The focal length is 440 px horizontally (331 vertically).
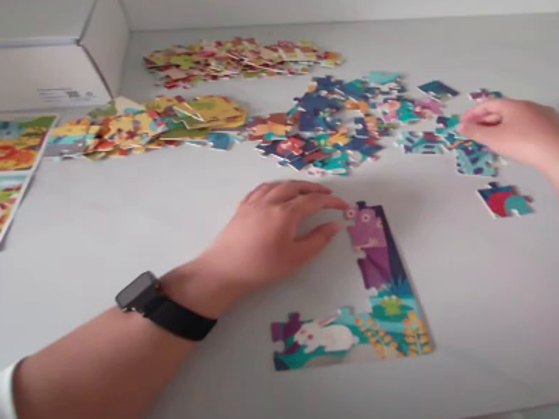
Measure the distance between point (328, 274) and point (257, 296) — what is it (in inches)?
2.82

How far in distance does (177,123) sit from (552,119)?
0.42 metres

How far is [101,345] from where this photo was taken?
33.7 cm

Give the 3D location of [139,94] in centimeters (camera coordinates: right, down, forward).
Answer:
(-19.2, -21.0, 59.8)

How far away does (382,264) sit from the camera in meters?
0.45

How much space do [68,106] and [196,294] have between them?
396mm

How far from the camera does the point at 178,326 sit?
1.202 ft

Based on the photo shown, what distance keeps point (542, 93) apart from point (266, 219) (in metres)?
0.48

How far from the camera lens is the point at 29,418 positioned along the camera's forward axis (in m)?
0.32

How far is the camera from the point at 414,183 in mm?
506

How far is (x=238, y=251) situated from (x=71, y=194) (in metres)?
0.24

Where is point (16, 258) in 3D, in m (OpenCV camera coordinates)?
(-0.256, 0.059, 0.472)

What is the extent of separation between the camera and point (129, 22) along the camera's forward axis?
0.69 m

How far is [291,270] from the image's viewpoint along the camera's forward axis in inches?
16.18

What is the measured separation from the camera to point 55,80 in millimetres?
569

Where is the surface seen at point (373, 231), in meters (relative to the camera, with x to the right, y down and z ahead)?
(0.100, 0.028, 0.474)

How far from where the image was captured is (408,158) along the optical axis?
529mm
